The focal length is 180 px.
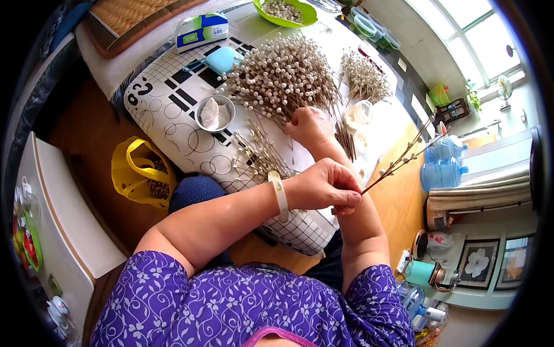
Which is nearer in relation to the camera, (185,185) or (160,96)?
(185,185)

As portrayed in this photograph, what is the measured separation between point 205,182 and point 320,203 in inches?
7.85

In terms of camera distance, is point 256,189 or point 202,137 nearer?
point 256,189

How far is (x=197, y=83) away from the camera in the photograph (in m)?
0.362

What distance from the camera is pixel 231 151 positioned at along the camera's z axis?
35.9cm

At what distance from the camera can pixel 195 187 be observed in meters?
0.279

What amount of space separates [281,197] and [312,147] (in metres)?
0.126

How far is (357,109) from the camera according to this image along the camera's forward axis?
0.404 m

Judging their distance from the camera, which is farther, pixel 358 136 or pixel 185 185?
pixel 358 136

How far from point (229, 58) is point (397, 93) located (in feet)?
5.542

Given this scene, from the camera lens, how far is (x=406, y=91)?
1367 mm

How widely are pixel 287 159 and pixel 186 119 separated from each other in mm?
245

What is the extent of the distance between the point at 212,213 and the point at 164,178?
259mm

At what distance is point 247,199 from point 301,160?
0.205 meters

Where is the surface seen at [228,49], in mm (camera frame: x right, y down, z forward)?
(-121, -322, 380)

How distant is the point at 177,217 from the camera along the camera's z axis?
22.3 cm

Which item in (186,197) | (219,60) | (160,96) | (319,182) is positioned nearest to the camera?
(319,182)

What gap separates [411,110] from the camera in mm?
1348

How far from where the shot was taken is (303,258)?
774 millimetres

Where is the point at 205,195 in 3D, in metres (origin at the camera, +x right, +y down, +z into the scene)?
(-0.115, 0.041, 0.280)

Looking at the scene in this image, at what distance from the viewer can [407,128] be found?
3.793 feet

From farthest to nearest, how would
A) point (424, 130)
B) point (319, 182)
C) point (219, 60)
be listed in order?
point (424, 130)
point (219, 60)
point (319, 182)

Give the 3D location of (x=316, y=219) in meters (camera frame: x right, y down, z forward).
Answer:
(0.100, 0.112, 0.394)
